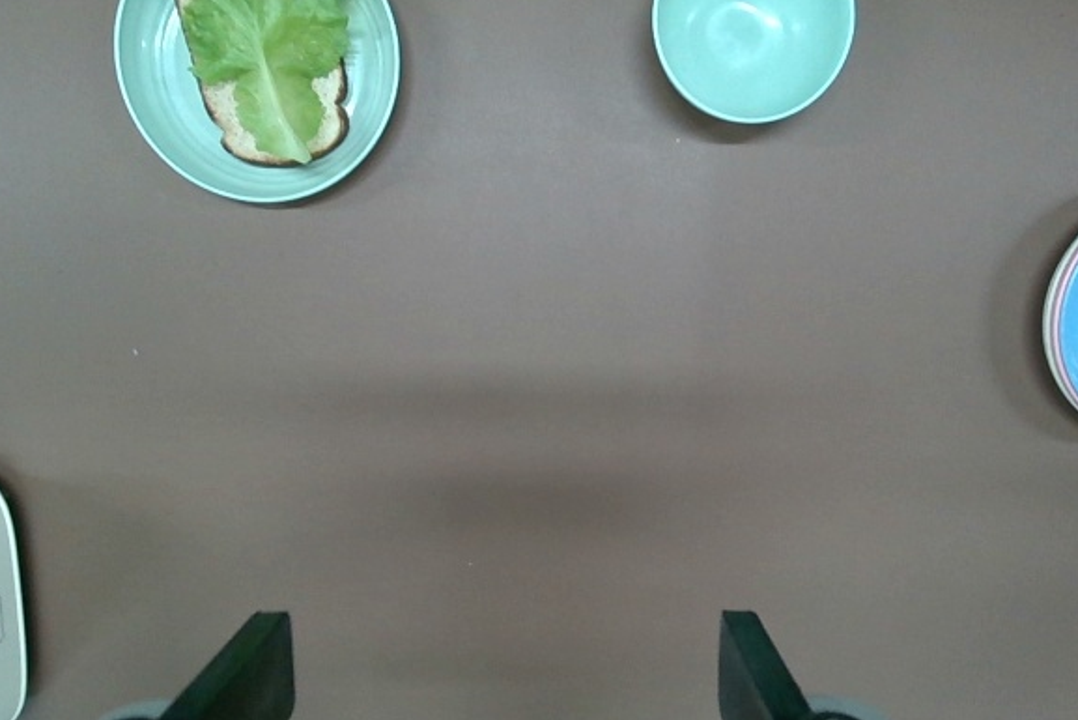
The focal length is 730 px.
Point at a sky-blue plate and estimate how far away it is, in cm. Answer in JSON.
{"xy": [159, 88], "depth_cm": 52.0}
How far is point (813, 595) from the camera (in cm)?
59.2
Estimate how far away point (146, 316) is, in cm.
55.5
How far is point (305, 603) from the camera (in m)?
0.591
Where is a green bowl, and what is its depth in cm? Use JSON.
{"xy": [753, 8], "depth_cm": 51.0}
